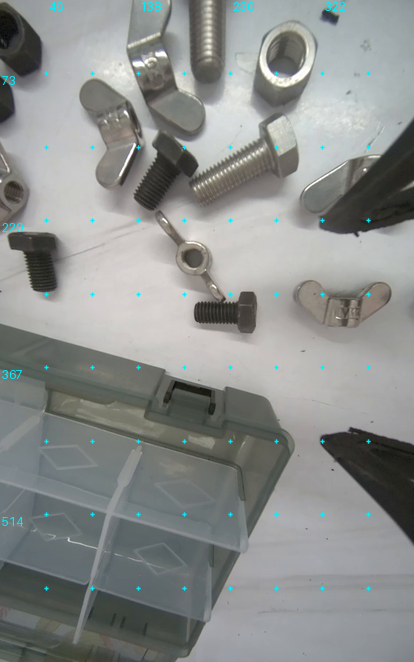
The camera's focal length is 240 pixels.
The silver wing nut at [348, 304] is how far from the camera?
Roughly 137 mm.
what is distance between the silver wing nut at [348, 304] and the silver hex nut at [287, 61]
Around 121 mm.
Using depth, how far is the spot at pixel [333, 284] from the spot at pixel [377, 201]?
My estimate is 76 mm.
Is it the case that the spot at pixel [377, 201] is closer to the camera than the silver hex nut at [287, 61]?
Yep
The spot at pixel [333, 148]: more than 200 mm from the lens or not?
Nope
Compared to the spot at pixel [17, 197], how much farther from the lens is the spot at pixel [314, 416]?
The spot at pixel [314, 416] is 32 mm farther back.
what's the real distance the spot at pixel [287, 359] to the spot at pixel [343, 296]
The distance is about 50 mm.
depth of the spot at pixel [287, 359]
About 160 mm from the camera.
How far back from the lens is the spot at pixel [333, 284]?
The camera is 147 mm from the spot at pixel [333, 284].
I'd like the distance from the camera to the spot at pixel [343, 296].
Around 149 mm.
